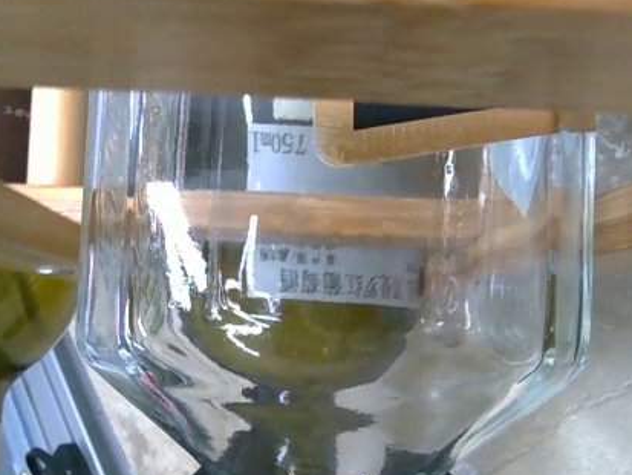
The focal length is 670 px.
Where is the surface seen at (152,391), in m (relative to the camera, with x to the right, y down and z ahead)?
(-0.020, 0.019, 0.080)

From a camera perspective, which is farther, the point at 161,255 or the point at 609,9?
the point at 161,255

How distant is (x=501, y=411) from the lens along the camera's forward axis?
0.080 meters

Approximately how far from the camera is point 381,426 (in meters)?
0.079

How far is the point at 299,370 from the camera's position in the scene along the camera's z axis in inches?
2.96

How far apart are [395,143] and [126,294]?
0.120 ft

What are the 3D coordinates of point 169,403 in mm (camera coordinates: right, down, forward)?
(-18, 20, 80)

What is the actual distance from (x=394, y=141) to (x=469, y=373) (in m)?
0.028

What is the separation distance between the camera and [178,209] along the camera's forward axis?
3.03 inches

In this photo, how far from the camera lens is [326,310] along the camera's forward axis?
74mm

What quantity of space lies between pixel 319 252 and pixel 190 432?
0.029 metres

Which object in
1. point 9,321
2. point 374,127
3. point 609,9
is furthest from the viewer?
point 9,321

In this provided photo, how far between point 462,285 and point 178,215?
34 mm

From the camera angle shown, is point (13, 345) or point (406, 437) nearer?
point (406, 437)

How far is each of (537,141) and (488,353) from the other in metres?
0.025

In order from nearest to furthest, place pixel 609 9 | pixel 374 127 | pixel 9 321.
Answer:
1. pixel 609 9
2. pixel 374 127
3. pixel 9 321

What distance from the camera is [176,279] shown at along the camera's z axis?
0.077m

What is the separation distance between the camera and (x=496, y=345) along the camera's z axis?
77 mm

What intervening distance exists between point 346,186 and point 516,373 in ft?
0.100

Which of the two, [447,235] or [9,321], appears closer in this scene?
[447,235]

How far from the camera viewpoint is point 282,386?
0.076 metres

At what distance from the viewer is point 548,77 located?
5.0 cm

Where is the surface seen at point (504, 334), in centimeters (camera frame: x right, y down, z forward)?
(2.2, 1.1, 7.7)
